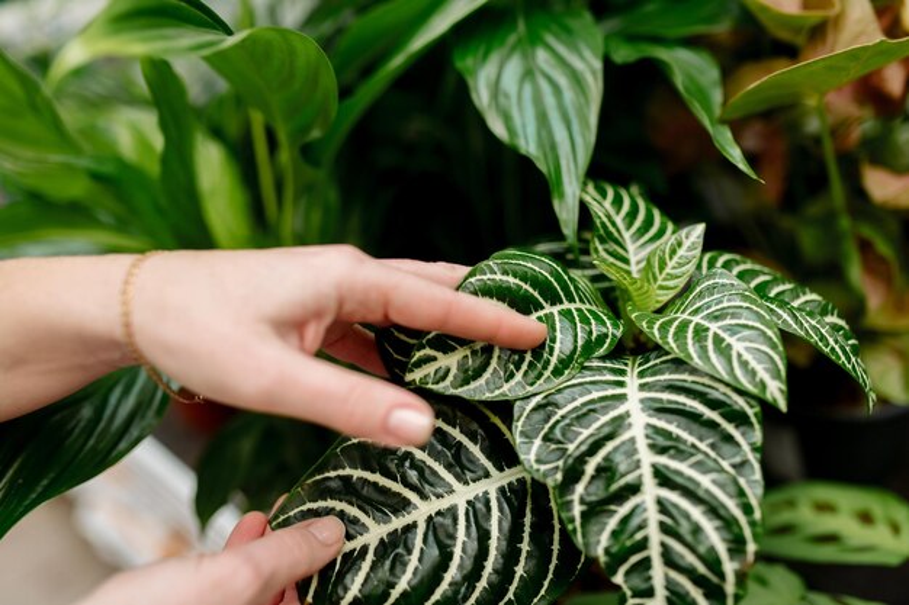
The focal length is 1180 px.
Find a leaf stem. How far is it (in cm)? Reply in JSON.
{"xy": [840, 206], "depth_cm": 68.2}
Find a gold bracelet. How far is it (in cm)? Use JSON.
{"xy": [131, 331], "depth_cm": 46.5}
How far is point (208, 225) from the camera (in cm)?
69.0
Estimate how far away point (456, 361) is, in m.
0.498
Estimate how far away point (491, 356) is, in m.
0.498
